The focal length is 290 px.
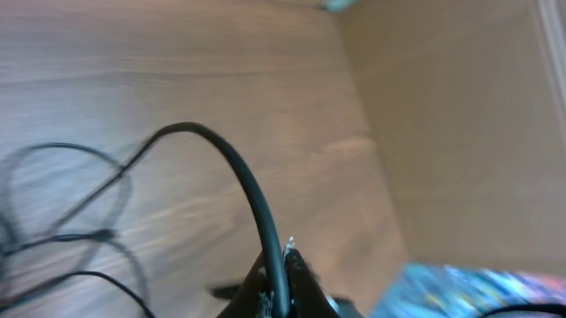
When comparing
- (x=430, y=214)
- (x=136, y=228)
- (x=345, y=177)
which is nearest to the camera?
(x=136, y=228)

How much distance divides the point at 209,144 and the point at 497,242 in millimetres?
754

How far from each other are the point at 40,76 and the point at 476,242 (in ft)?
3.20

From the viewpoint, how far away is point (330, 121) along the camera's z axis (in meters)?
0.75

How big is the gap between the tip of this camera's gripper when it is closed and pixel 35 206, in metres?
0.38

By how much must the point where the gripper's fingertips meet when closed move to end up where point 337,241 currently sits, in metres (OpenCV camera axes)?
(0.128, 0.162, 0.588)

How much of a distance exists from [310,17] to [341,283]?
690 mm

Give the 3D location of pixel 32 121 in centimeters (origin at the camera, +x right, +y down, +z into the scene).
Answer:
(-30.9, -4.7, 34.9)

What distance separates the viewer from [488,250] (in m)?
0.75

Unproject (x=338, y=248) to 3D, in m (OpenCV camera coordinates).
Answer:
(0.128, 0.212, 0.681)

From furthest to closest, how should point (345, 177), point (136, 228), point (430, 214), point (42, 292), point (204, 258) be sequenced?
point (430, 214)
point (345, 177)
point (204, 258)
point (136, 228)
point (42, 292)

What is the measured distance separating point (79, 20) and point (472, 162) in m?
0.85

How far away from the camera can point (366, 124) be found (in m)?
0.87

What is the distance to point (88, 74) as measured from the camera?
399mm

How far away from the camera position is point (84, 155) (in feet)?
1.24

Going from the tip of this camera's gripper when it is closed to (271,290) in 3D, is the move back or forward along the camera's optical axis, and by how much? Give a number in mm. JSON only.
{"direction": "back", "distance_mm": 24}

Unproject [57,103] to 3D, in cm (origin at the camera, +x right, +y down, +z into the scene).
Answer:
(-29.4, -7.2, 36.9)

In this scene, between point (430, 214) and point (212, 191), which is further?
point (430, 214)

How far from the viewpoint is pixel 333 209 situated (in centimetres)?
69.6

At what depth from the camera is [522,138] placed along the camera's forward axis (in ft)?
2.11

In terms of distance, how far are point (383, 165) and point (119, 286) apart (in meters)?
0.74

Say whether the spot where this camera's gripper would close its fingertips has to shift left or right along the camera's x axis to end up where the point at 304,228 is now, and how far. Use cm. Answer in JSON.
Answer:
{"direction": "right", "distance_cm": 4.5}

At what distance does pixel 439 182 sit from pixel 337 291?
40.9 centimetres

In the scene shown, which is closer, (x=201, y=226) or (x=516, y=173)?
(x=201, y=226)

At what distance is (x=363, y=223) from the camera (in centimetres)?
76.7

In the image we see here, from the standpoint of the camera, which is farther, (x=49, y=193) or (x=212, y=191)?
(x=212, y=191)

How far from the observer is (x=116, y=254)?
1.253 ft
